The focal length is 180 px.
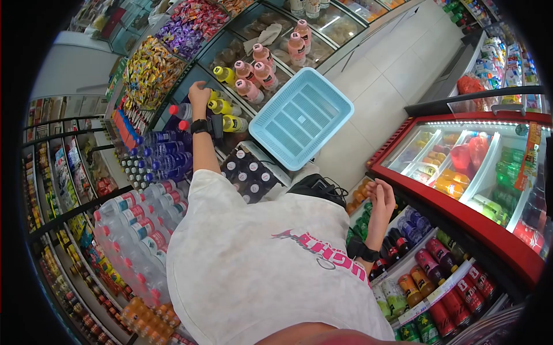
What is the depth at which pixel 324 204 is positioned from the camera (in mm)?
499

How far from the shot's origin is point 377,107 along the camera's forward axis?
134.3 centimetres

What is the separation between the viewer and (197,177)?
36.6cm

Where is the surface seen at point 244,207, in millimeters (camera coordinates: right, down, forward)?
(-81, 56, 312)

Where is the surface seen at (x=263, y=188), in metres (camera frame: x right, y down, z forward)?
(-0.102, 0.046, 0.716)

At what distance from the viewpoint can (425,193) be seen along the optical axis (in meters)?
0.636

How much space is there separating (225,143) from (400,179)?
3.176 feet

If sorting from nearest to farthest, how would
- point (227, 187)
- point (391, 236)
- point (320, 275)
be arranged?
point (320, 275) → point (227, 187) → point (391, 236)

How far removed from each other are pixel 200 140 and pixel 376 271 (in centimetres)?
91.4

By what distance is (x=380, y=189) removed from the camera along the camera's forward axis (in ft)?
1.396

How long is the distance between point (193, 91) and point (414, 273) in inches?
41.56

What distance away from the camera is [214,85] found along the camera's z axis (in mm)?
826

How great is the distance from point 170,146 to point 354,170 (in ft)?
4.526

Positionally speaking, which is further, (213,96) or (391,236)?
(391,236)

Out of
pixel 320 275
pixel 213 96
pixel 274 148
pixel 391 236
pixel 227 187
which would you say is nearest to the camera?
pixel 320 275

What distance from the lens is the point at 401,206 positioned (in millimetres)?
868

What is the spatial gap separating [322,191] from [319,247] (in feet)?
0.898

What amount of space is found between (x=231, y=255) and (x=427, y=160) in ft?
4.012

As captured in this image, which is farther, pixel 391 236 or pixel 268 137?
pixel 391 236

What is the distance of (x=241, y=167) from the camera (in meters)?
0.707

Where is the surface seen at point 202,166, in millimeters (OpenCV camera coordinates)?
(-214, -26, 401)

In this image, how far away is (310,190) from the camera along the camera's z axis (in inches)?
21.32

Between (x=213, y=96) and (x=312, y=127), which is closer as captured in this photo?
(x=213, y=96)
